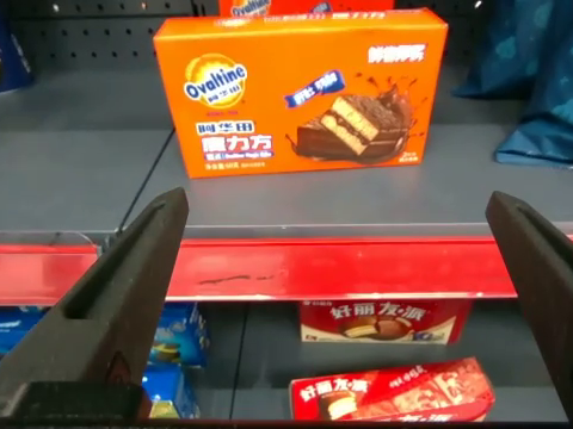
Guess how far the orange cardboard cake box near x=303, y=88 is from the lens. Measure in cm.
28.6 centimetres
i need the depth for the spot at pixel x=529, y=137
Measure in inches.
12.6 inches
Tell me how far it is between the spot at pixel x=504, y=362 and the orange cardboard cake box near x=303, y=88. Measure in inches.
24.6 inches
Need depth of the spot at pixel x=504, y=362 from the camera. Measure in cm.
65.2 centimetres
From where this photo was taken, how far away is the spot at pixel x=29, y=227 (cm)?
29.2 centimetres
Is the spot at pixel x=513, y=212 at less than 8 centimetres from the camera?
no
